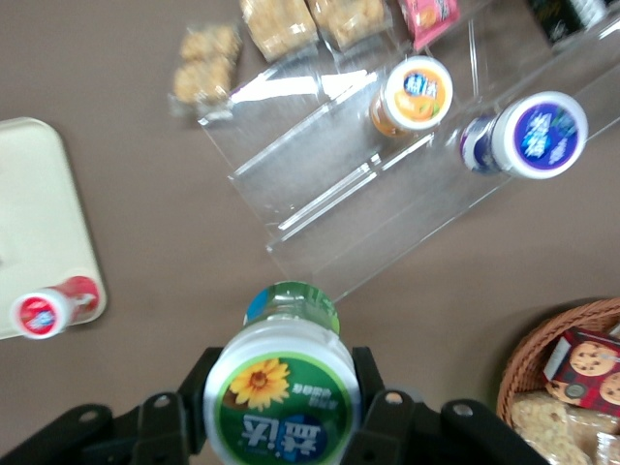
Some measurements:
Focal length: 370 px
> Camera-wise, pixel <73, 433> or pixel <192, 298>, which is closer?
Pixel <73, 433>.
> Camera-wise, pixel <402, 348> or pixel <212, 397>, which is closer?
Pixel <212, 397>.
> Camera-wise, pixel <310, 92> or pixel <335, 421>, which is closer?
Pixel <335, 421>.
> Find the depth of pixel <27, 342>.
Approximately 50.4 centimetres.
> How far is pixel <27, 342> located from pixel <402, 348>?
Approximately 51.2 centimetres.
